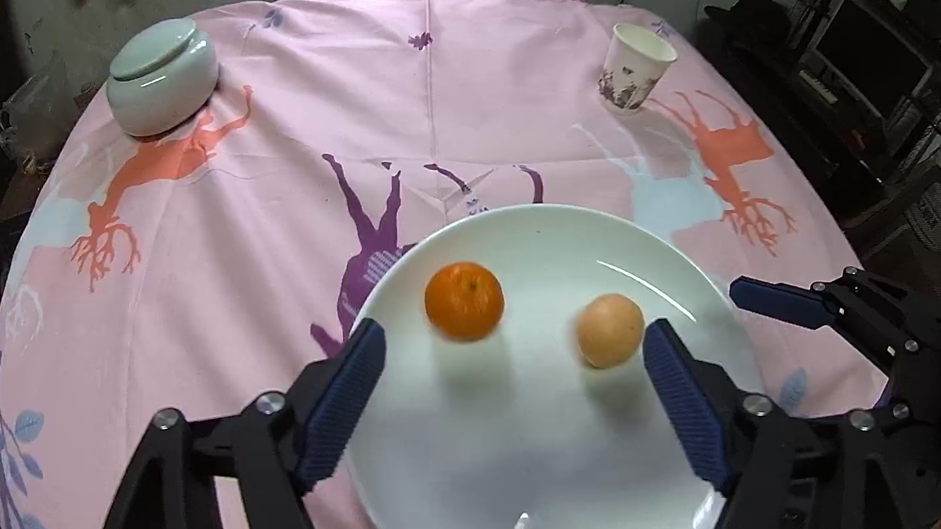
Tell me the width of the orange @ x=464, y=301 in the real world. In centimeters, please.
about 4.5 cm

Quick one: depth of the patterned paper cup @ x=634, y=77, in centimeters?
about 37.7 cm

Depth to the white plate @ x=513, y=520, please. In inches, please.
about 6.7 in

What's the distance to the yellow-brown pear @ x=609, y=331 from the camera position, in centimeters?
about 22.1 cm

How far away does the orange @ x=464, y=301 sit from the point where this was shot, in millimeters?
about 210 mm

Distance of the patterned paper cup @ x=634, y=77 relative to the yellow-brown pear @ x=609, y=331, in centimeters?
about 26.8 cm

